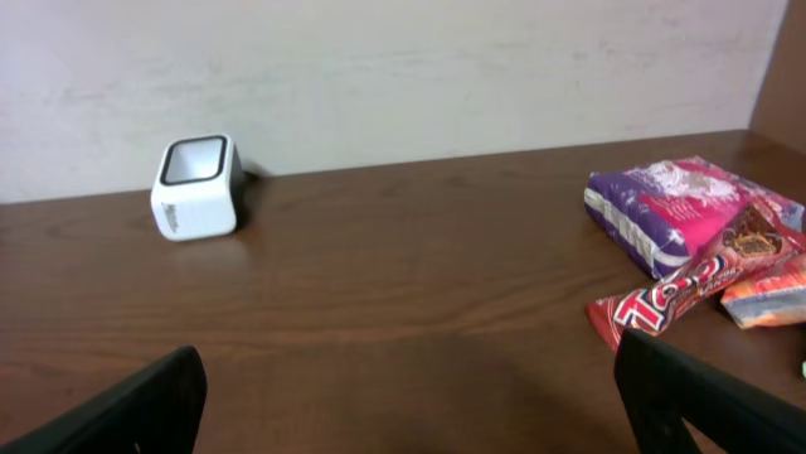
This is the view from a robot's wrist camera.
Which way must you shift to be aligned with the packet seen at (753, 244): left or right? right
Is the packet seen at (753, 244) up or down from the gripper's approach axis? down
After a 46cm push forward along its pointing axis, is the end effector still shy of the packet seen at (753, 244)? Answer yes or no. no
